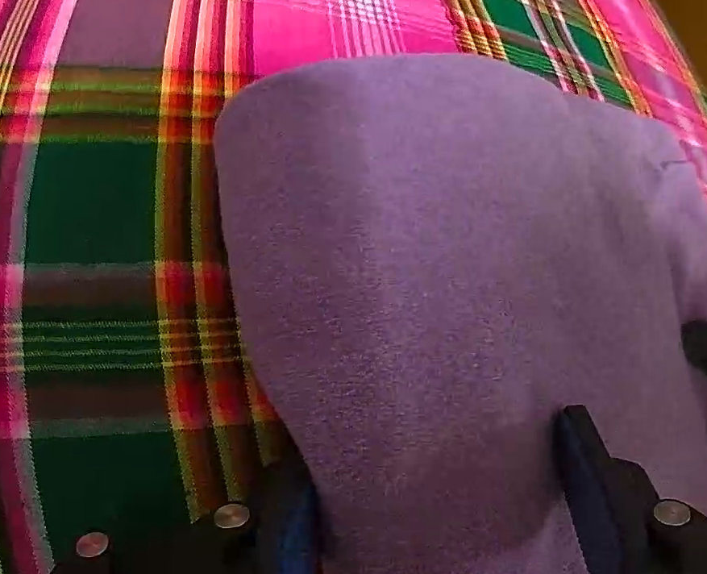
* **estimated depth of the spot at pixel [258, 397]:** 122 mm
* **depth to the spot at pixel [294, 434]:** 106 mm
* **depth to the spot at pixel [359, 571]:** 98 mm
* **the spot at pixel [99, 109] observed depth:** 129 mm
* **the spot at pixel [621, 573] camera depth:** 62 mm
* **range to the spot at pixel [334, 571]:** 99 mm
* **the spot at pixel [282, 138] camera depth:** 120 mm
